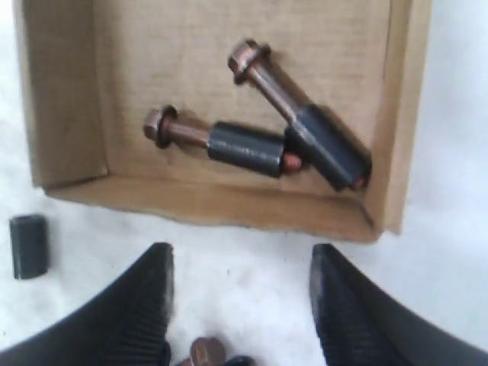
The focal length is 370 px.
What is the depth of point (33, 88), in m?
0.166
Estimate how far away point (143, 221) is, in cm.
20.9
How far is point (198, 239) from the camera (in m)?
0.201
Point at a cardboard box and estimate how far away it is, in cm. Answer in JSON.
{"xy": [102, 61], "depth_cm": 19.8}
